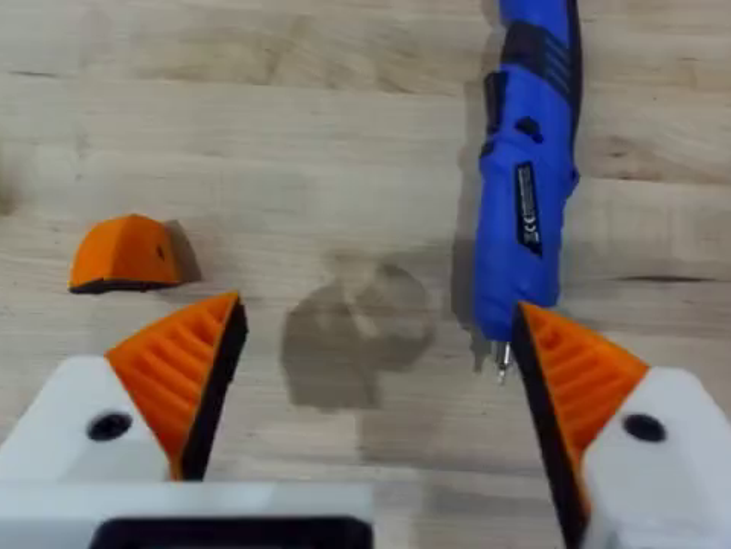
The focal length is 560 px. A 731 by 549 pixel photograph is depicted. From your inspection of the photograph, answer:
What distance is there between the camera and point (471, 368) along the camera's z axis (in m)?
0.338

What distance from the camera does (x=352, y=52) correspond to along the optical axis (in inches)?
13.58

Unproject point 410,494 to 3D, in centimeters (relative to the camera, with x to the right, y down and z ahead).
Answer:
(2.7, 13.2, 33.7)

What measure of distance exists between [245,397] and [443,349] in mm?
124

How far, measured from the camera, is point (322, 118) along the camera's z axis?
0.344 meters

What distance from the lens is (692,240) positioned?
0.337 meters

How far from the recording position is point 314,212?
13.49 inches

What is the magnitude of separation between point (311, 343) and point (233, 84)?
16.8 centimetres

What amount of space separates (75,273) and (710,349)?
14.05 inches

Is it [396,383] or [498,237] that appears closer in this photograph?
[498,237]

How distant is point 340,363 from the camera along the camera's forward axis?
0.340m

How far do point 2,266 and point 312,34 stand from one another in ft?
0.793

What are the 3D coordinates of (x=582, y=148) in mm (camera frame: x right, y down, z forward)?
(133, -77, 340)

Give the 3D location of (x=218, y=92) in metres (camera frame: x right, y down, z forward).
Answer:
(-0.092, -0.114, 0.346)

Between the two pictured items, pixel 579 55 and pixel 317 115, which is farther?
pixel 317 115

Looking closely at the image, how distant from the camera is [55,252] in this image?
0.346 metres

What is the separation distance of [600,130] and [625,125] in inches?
0.60

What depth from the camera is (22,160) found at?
34.8 centimetres

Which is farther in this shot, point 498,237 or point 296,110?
point 296,110

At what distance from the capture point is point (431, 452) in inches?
13.27

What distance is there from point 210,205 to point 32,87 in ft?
0.449
